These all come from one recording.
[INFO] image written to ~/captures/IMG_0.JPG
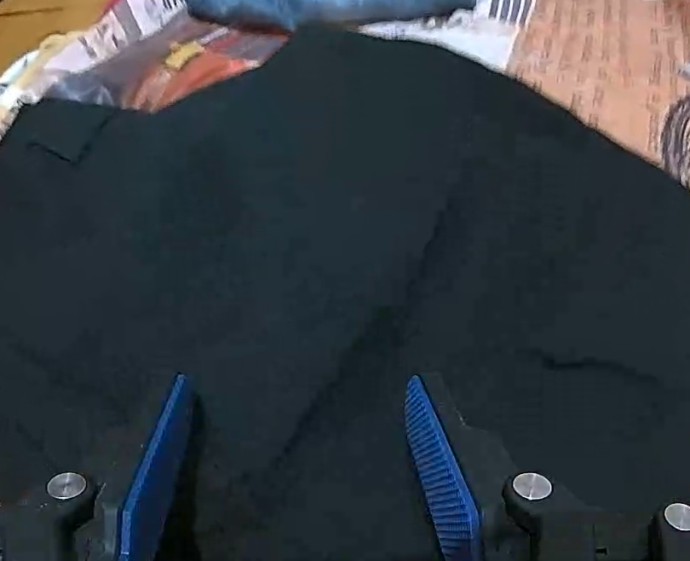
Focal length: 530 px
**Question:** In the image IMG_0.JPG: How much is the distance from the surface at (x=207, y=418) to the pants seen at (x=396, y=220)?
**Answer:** 8.1 cm.

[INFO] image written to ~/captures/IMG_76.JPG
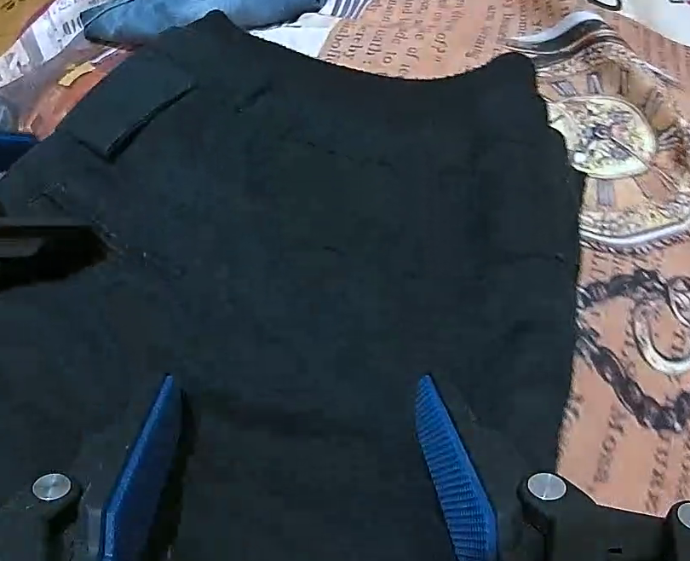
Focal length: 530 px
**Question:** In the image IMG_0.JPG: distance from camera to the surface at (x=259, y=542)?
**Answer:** 11.1 cm.

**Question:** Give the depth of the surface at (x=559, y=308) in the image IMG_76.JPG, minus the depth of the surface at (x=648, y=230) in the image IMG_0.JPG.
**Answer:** -2.4 cm.

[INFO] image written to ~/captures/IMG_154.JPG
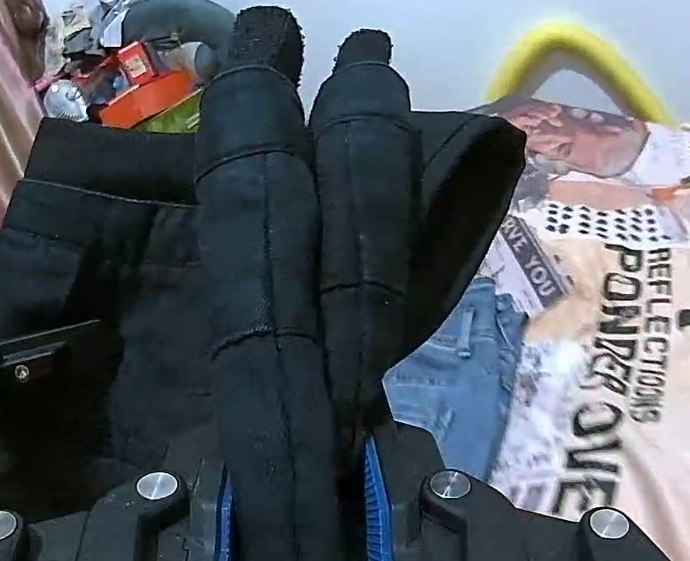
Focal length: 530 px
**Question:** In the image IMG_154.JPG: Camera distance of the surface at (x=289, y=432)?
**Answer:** 8.4 cm.

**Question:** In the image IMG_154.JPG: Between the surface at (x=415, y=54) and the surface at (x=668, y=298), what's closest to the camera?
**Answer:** The surface at (x=668, y=298).

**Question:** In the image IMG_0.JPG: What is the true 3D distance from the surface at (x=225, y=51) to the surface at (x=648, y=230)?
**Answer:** 34.2 cm.

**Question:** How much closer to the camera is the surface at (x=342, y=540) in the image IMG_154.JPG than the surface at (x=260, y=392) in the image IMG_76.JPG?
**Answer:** 4.9 cm.

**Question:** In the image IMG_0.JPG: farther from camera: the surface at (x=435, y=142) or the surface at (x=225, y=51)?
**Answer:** The surface at (x=225, y=51).

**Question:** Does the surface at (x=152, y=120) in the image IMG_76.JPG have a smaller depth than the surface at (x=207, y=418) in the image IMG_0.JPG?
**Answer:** No.

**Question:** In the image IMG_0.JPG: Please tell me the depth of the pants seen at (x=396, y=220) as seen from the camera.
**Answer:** 16.1 cm.

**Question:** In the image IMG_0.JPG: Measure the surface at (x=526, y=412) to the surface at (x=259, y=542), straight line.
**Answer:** 7.4 cm.

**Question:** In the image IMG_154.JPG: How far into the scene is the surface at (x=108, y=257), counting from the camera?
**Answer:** 17.3 cm.

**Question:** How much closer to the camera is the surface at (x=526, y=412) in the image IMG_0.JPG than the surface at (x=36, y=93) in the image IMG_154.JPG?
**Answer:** 136.8 cm.

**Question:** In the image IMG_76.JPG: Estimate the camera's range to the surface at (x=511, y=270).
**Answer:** 13.9 cm.

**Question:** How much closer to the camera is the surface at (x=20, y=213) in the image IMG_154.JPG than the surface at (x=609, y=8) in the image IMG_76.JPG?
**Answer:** 11.7 cm.

